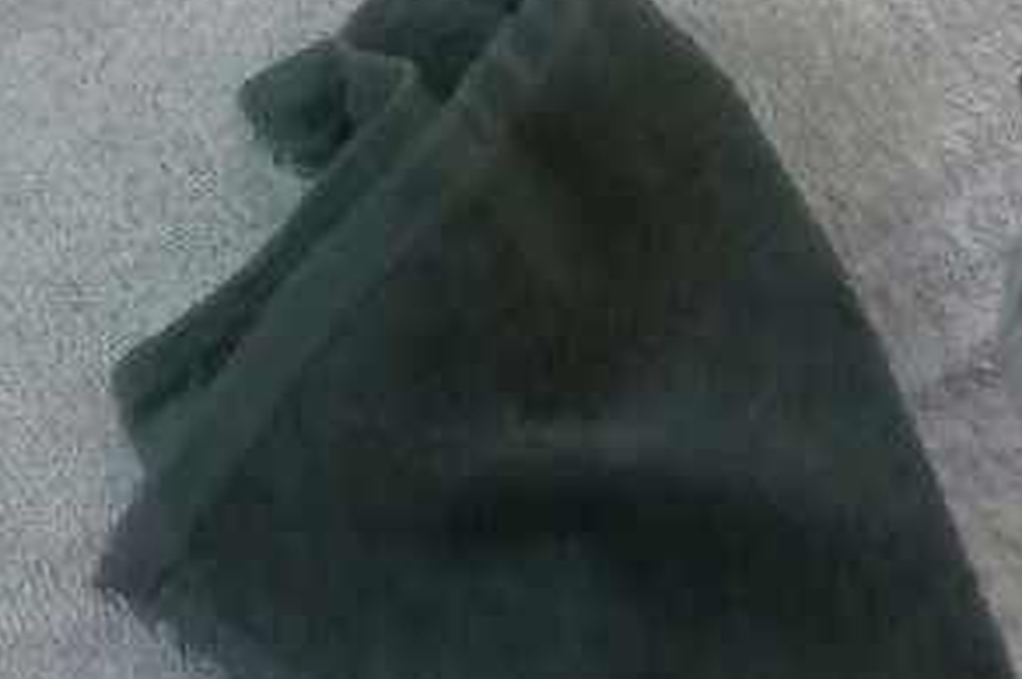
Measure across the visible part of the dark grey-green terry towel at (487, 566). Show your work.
True span ≈ 14.1 cm
Edge pixels: (231, 674), (896, 395)
Span in the image = √((896 − 231)² + (674 − 395)²) = 721 px
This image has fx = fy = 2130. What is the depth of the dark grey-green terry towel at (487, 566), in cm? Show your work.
Distance = focal length × true span ÷ span in the image = 2130 × 14.1 ÷ 721 = 41.7 cm
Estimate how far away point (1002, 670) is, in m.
0.391
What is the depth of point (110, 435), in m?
0.432
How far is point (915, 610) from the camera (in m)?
0.393
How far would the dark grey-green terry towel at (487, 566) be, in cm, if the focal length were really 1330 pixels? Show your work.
Distance = focal length × true span ÷ span in the image = 1330 × 14.1 ÷ 721 = 26.0 cm
